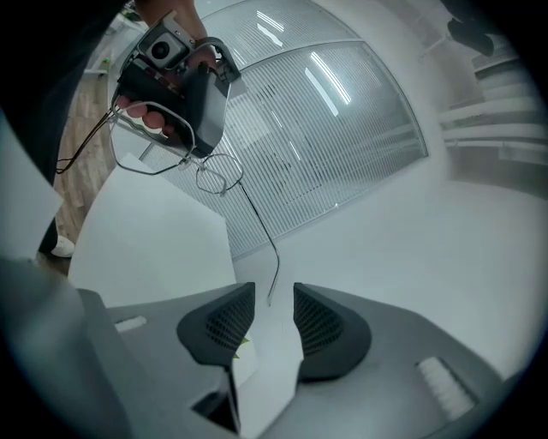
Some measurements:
Query: Say the depth of pixel x=260, y=160. In millimeters, please. Number only.
Result: 627
Query: Estimate how far from the lens pixel x=264, y=202 is. In millimeters, please. Number only.
Result: 688
Query: Let me check the distance from pixel x=264, y=202 to pixel x=163, y=207. In millimeters, please. Number only.
Result: 466
Query: Next, the distance between pixel x=260, y=160 and pixel x=289, y=237. In millimeters, please. Number only.
Result: 435
